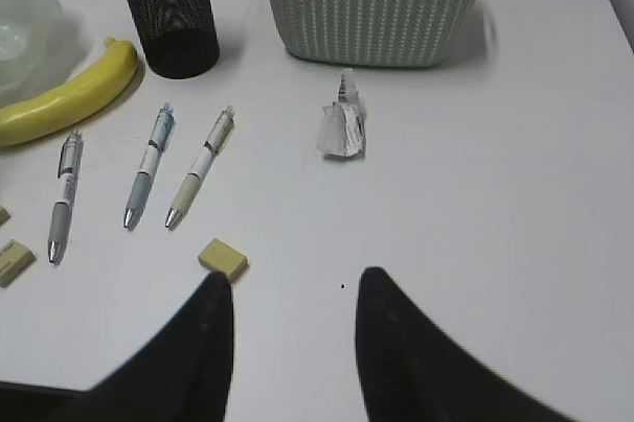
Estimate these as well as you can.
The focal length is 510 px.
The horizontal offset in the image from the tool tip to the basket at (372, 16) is 7.8 cm right.
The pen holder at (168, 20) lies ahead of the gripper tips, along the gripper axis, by 41.8 cm.
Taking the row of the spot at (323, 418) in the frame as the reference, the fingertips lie above it.
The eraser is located 26.5 cm from the end effector's fingertips.
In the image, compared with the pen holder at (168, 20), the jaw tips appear lower.
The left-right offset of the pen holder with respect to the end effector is 11.2 cm left.
